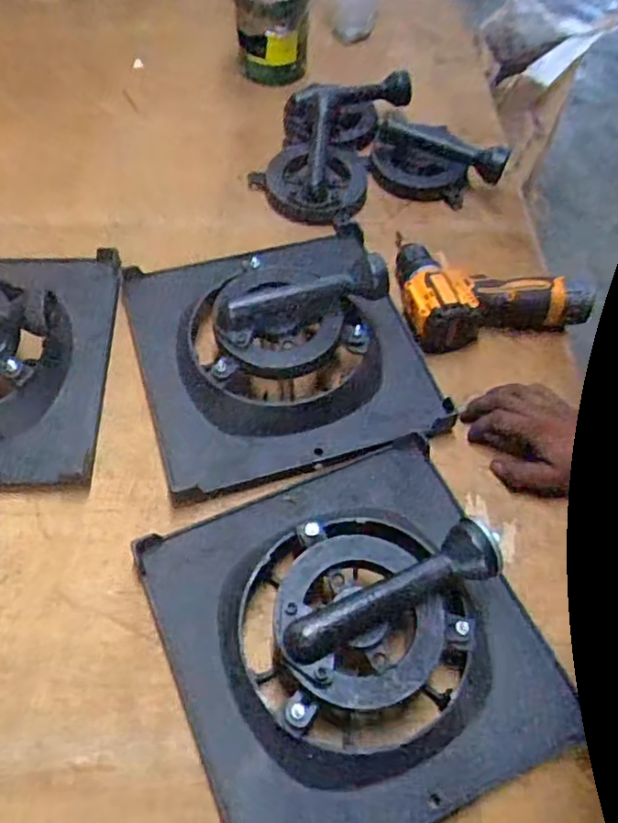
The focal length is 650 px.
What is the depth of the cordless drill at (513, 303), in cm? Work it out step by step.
Opposite edges: (394, 268), (588, 319)
True size ~ 24.1 cm
Apparent size = sqrt((588 - 394)**2 + (319 - 268)**2) = 201 px
Distance from the camera = focal length * true size / apparent size = 650 * 24.1 / 201 = 77.9 cm
